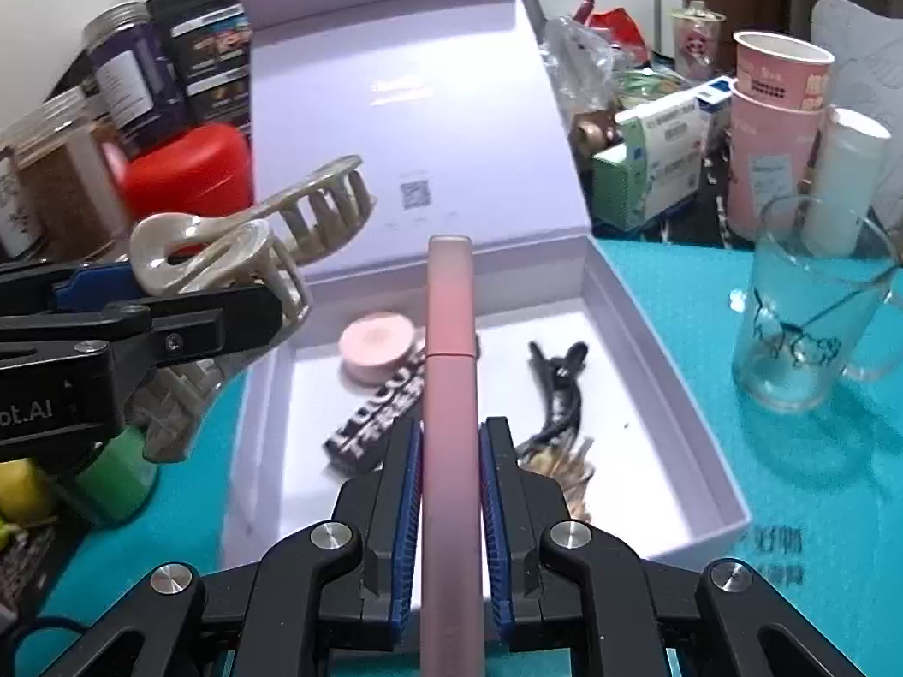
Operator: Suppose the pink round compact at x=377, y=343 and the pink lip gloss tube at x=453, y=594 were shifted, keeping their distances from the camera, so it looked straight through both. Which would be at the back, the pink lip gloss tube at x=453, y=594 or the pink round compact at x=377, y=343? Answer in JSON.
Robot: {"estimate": "the pink round compact"}
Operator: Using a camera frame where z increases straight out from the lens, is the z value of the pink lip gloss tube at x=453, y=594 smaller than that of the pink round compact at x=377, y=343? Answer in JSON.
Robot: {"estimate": "yes"}
